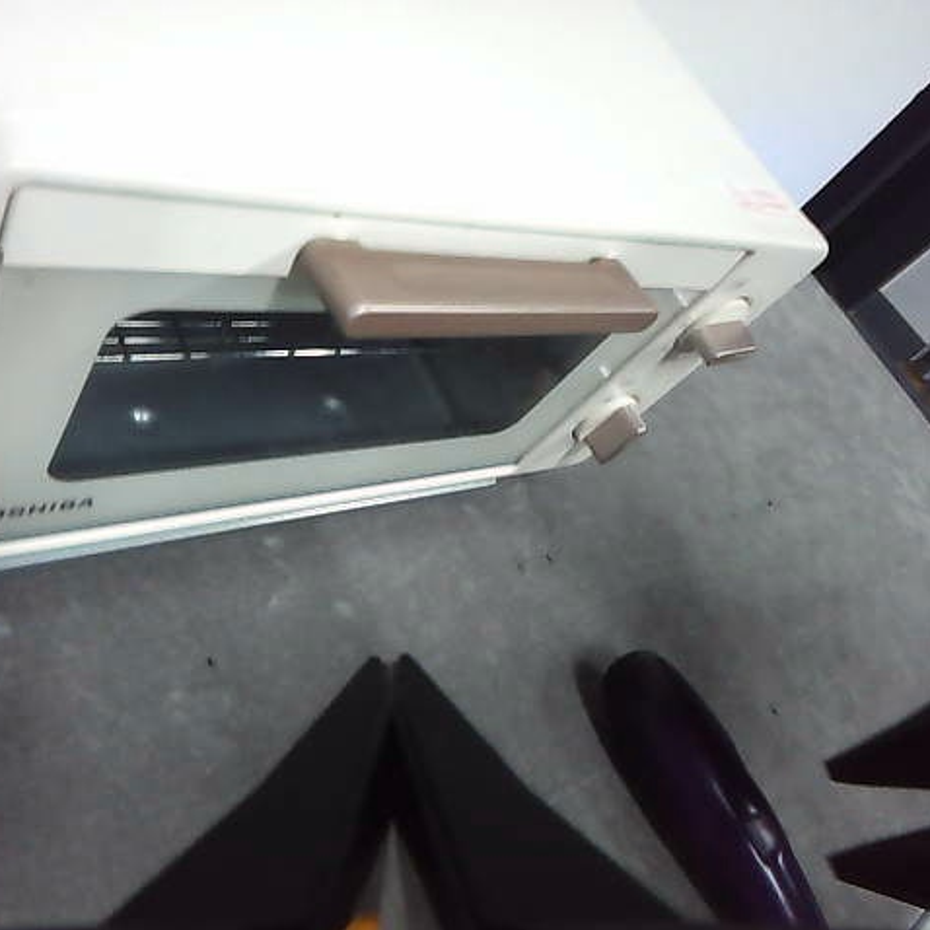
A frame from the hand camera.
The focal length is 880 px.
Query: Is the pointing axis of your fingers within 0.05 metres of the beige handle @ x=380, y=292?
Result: yes
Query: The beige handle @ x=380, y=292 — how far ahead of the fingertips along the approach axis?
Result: roughly 5.1 inches
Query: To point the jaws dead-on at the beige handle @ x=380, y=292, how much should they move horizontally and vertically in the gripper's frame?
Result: left 0.2 inches, up 1.3 inches
